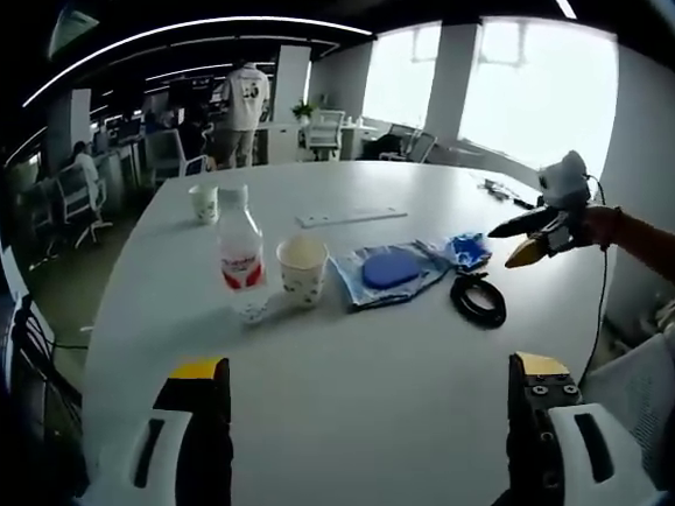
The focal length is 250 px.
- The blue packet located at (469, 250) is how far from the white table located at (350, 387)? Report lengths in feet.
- 1.3 ft
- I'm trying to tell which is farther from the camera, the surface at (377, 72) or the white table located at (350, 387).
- the surface at (377, 72)
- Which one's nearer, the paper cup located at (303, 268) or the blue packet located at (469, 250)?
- the paper cup
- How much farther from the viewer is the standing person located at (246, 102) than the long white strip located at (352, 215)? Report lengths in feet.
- 4.8 ft
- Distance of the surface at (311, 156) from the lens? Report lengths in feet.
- 10.6 ft
